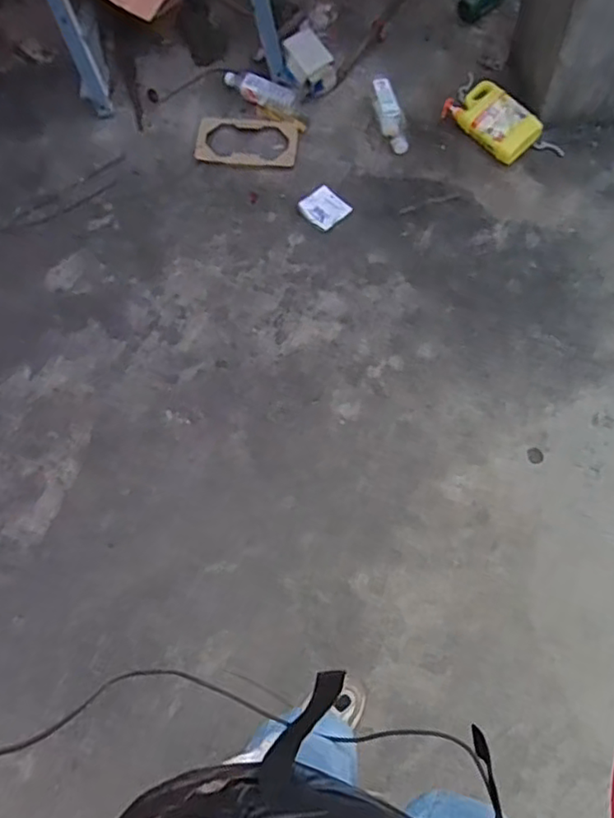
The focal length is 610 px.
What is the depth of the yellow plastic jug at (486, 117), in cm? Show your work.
Endpoints: (451, 98), (521, 157)
Real size ≈ 25.3 cm
Size in pixels = √((521 − 451)² + (157 − 98)²) = 92 px
Depth = focal length × real size / size in pixels = 610 × 25.3 / 92 = 167.8 cm
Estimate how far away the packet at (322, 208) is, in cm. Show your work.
Endpoints: (307, 195), (340, 223)
Real size ≈ 11.2 cm
Size in pixels = √((340 − 307)² + (223 − 195)²) = 43 px
Depth = focal length × real size / size in pixels = 610 × 11.2 / 43 = 158.9 cm
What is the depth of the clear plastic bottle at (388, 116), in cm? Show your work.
Endpoints: (375, 77), (404, 154)
Real size ≈ 22.4 cm
Size in pixels = √((404 − 375)² + (154 − 77)²) = 82 px
Depth = focal length × real size / size in pixels = 610 × 22.4 / 82 = 166.6 cm
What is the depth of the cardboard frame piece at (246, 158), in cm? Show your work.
Endpoints: (195, 140), (299, 146)
Real size ≈ 28.1 cm
Size in pixels = √((299 − 195)² + (146 − 140)²) = 104 px
Depth = focal length × real size / size in pixels = 610 × 28.1 / 104 = 164.8 cm
